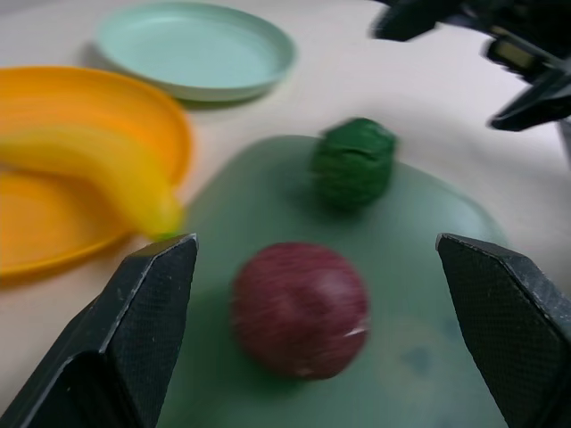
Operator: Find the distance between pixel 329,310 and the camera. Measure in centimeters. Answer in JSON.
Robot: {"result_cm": 13.9}
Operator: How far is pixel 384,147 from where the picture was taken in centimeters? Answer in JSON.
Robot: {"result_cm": 21.3}
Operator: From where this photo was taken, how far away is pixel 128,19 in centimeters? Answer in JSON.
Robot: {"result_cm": 37.1}
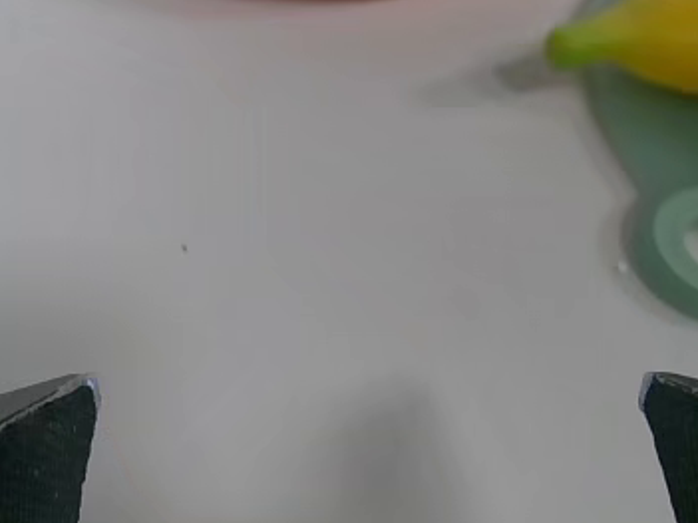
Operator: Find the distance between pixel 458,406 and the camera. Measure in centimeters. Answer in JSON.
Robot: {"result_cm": 16.5}
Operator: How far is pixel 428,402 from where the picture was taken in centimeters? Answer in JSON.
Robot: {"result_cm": 16.4}
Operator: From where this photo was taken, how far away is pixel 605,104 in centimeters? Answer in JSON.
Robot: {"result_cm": 22.1}
